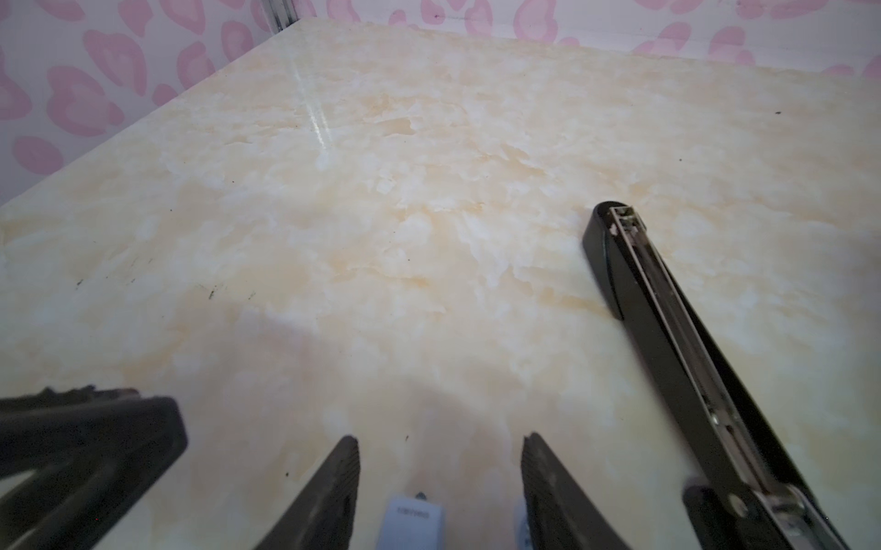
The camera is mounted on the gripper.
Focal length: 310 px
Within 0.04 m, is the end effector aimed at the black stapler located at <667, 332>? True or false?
false
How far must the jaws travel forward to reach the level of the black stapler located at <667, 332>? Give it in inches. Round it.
Something like 2 in.
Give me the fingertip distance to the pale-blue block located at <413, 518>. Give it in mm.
35 mm away.
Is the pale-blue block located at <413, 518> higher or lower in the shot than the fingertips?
In the shot, the pale-blue block located at <413, 518> appears lower than the fingertips.
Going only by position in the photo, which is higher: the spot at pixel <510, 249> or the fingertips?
In the photo, the spot at pixel <510, 249> appears higher than the fingertips.
